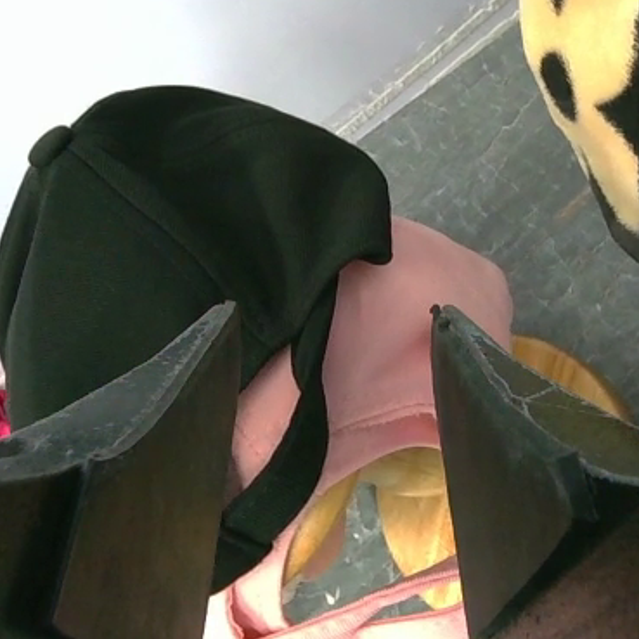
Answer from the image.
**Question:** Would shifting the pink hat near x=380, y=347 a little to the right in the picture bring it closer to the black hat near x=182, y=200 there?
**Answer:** no

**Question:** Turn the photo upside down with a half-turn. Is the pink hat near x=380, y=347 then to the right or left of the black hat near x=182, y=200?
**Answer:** left

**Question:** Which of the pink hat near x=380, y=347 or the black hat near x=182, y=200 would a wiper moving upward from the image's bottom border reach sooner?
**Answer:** the pink hat

